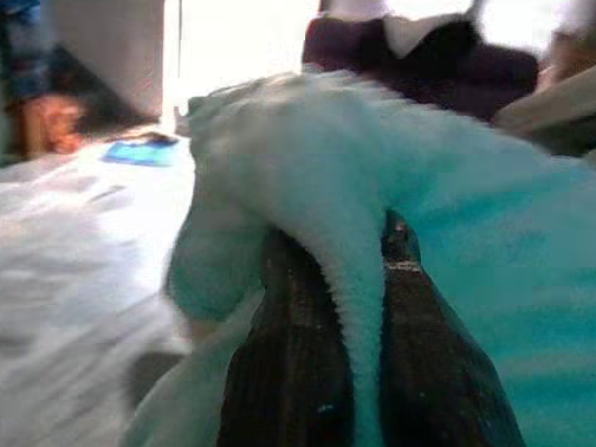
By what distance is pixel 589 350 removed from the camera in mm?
95

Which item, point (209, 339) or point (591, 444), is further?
point (209, 339)

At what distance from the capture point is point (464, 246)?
0.371 feet

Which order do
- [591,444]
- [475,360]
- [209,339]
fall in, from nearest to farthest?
1. [475,360]
2. [591,444]
3. [209,339]

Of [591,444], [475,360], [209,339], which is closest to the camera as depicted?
[475,360]

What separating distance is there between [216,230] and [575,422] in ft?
0.257

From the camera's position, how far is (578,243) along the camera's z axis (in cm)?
11.7

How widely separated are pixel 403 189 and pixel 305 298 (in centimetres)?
5.2

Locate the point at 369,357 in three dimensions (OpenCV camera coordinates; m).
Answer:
(0.009, 0.017, 0.063)

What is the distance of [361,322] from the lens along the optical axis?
0.064 meters

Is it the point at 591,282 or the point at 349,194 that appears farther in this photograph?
the point at 591,282

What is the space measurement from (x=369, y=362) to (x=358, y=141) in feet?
0.156

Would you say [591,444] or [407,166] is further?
[407,166]

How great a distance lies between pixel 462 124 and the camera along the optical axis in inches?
5.68

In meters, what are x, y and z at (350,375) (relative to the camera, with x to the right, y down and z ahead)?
(0.007, 0.019, 0.061)

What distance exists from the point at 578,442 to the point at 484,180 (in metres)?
0.064

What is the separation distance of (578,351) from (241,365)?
0.234ft

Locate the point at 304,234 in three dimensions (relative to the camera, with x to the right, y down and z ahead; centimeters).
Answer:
(0.1, 0.2, 7.3)

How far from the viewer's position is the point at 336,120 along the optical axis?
93mm

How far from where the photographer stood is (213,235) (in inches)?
4.31

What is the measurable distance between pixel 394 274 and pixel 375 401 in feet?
0.060

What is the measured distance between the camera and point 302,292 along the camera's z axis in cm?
6.6

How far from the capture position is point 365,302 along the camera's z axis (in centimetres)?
6.5
